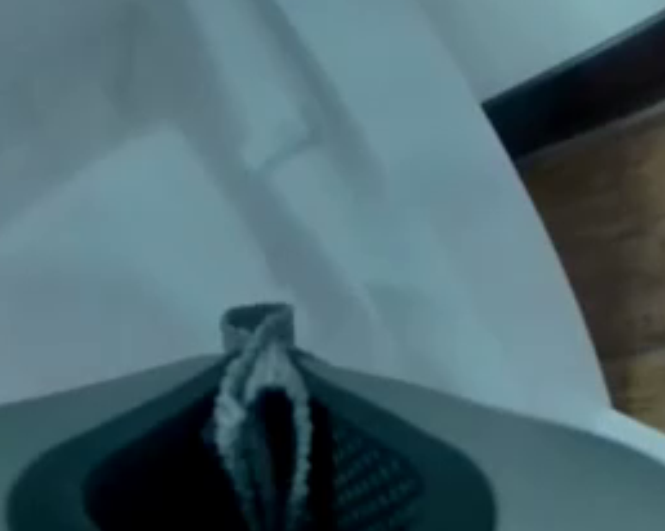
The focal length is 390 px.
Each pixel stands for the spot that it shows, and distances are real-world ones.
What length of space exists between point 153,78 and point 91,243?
0.382ft

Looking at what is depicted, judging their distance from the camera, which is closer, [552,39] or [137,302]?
[137,302]

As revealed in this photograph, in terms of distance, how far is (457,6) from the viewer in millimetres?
455

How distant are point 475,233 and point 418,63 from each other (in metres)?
0.054

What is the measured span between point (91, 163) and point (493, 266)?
22.9 cm

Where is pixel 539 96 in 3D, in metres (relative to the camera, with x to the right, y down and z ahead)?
(0.291, -0.213, 0.477)

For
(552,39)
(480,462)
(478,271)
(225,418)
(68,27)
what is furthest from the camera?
(552,39)

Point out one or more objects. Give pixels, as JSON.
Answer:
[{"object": "grey ribbed cloth", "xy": [256, 431]}]

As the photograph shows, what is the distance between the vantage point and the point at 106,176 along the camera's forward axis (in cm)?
21.6

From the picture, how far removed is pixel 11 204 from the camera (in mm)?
193

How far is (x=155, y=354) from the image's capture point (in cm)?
24.1

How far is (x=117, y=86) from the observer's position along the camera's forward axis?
20.8 cm

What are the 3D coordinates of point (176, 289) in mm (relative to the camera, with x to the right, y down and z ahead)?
(-99, 19, 242)

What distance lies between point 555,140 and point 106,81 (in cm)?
55.4

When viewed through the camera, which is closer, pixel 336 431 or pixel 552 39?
pixel 336 431

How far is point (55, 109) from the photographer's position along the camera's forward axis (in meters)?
0.195

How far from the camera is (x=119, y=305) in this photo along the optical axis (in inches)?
9.00

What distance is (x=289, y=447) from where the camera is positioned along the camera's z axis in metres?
0.100
